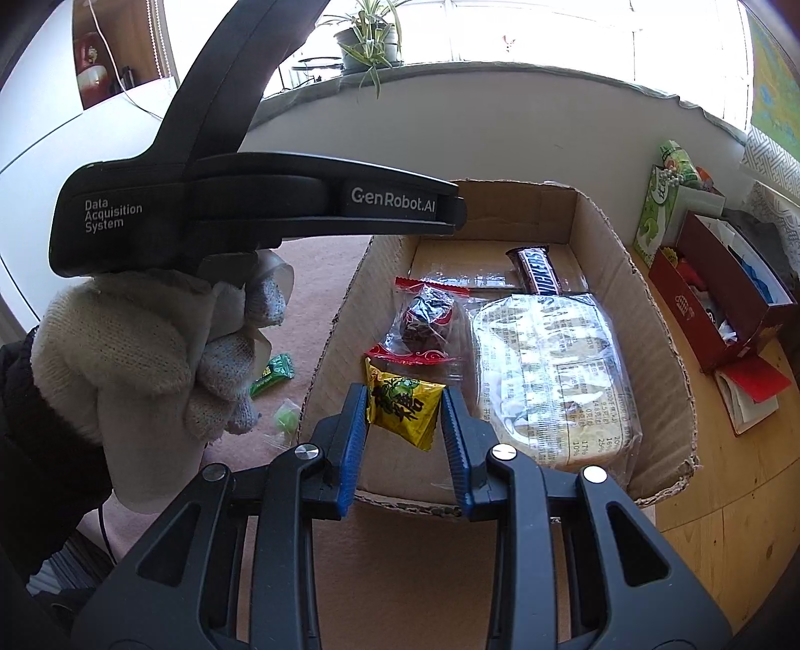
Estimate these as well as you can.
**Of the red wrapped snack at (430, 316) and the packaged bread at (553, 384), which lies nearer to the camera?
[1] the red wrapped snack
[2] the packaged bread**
[2]

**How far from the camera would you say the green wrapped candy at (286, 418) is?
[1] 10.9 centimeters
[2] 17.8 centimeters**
[2]

